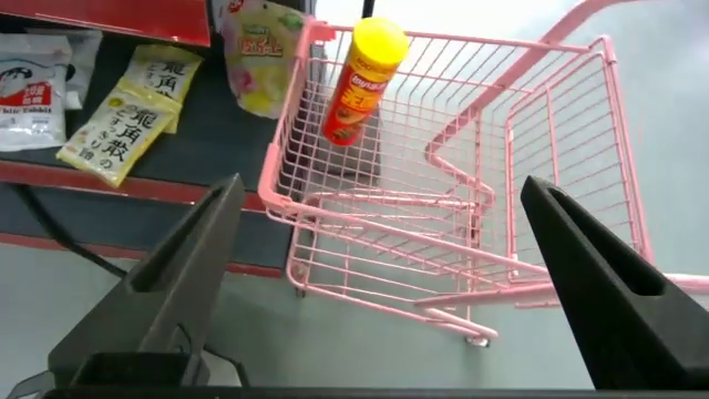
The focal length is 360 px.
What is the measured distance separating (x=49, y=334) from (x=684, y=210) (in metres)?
2.246

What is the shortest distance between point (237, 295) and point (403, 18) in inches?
53.16

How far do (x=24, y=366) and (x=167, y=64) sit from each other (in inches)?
36.77

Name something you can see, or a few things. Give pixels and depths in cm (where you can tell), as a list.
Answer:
- pink cart [499,47]
- yellow-lidded red can [357,89]: 47.4 cm

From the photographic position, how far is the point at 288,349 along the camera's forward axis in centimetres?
105.8

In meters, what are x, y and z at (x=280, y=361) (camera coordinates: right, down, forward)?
(-0.208, 0.463, 1.046)

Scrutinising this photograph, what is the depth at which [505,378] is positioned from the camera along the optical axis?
43.60 inches

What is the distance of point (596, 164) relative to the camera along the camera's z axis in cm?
144.0

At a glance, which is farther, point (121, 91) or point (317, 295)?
point (317, 295)

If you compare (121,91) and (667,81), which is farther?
(667,81)

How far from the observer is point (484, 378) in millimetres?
1100

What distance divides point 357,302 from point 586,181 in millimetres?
1038

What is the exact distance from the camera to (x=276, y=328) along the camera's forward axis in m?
1.071

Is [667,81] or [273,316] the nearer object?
[273,316]

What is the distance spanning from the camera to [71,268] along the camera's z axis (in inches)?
42.18

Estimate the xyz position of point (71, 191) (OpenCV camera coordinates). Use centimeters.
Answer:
(-79.3, -2.8, 101.9)

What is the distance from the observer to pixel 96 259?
1.020 m

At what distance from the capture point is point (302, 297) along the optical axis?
110.6 centimetres
